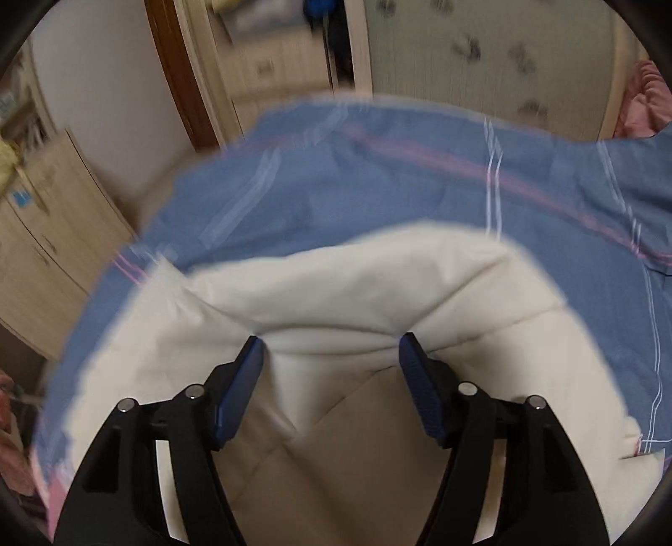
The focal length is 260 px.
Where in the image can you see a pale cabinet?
(47,235)

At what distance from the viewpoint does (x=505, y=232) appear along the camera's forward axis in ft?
0.81

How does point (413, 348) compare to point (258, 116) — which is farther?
point (258, 116)

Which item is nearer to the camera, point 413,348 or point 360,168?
point 413,348

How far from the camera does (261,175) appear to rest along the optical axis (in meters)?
0.37

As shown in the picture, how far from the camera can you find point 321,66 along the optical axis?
26.65 inches

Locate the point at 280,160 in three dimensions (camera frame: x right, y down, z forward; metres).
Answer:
(-0.085, -0.187, 0.388)

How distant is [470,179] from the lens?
313 millimetres

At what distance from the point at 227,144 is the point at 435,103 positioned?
846 mm

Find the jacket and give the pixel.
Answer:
(336, 289)

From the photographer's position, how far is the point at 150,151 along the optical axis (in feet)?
4.48

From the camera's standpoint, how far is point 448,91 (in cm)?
58.7

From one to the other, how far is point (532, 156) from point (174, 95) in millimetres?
2161

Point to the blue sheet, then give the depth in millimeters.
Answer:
(378,177), 325 millimeters

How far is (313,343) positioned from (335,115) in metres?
0.52

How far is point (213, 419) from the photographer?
0.06 meters

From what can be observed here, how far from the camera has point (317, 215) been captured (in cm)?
28.7

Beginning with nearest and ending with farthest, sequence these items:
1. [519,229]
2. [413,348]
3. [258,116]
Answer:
[413,348] → [519,229] → [258,116]

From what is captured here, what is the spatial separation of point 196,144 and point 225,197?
1.87 m

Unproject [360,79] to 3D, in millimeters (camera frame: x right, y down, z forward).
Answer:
(86, -611, 637)
